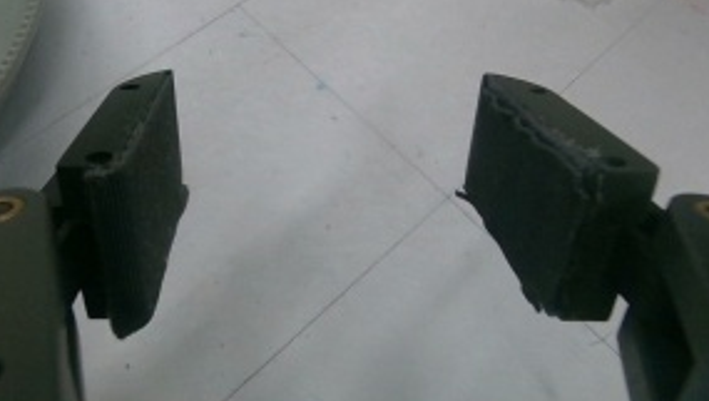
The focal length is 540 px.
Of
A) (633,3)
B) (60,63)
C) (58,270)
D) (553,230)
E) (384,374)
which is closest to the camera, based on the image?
(58,270)

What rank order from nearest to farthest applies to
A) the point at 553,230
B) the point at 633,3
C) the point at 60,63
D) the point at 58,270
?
the point at 58,270, the point at 553,230, the point at 60,63, the point at 633,3

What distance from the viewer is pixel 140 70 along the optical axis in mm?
159

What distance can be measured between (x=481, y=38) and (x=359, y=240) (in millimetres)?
80

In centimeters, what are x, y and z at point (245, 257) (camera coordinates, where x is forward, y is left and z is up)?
(14.0, 2.9, -1.5)

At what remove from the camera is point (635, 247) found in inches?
3.19

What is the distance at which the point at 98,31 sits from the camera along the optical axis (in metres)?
0.16

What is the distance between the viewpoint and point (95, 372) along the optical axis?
0.411ft

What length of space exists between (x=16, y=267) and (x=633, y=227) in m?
0.08

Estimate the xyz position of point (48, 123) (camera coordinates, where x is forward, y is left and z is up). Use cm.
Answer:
(14.9, 9.0, 2.3)

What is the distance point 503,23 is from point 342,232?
9.0cm

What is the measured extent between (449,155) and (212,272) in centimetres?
7.3

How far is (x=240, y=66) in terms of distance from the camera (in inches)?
6.45

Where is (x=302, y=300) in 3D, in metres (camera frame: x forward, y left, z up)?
(0.137, 0.014, -0.025)

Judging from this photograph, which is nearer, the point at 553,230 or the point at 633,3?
the point at 553,230

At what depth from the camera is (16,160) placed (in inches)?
5.63

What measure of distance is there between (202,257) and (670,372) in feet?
0.34

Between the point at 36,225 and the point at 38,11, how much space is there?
0.09 meters

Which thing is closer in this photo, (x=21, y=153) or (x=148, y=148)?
(x=148, y=148)

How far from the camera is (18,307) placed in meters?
0.06

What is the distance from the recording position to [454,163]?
0.515ft

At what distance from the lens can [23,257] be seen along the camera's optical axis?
64 mm

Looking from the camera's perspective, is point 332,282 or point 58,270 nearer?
point 58,270
